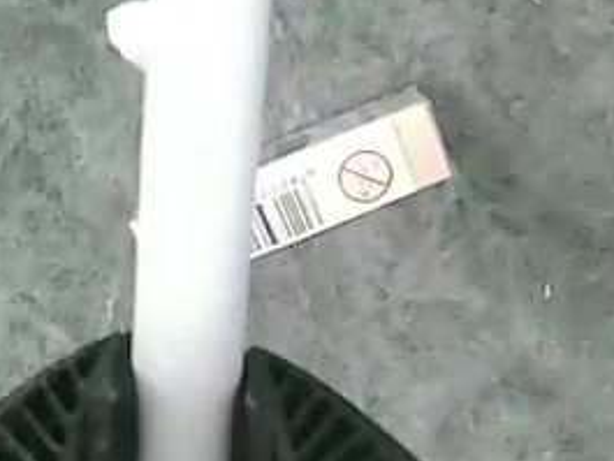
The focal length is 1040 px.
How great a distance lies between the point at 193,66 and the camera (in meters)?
0.111

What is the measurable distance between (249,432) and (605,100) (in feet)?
0.384

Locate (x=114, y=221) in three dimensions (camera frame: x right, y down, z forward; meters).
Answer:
(-0.038, -0.002, 0.206)

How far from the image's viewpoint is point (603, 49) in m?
0.203

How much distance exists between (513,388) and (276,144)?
0.074m

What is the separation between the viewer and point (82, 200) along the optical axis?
0.671 ft

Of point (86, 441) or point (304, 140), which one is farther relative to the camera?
point (304, 140)

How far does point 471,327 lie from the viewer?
0.720ft

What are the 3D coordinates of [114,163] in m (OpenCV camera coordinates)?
(-0.038, -0.013, 0.203)

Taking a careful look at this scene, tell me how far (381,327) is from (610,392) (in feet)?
0.169

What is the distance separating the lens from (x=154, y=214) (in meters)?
0.118

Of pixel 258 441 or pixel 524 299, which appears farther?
pixel 524 299

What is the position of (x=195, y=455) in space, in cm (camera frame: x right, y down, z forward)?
(-1.4, 2.7, 12.7)

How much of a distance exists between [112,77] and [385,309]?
0.239 ft

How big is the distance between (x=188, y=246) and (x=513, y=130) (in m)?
0.107

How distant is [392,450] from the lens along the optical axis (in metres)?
0.113

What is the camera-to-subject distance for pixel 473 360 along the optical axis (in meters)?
0.222

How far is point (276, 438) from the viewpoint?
11.6 cm

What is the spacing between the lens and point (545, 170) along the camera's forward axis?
0.210 meters

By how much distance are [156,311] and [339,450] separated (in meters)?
0.027
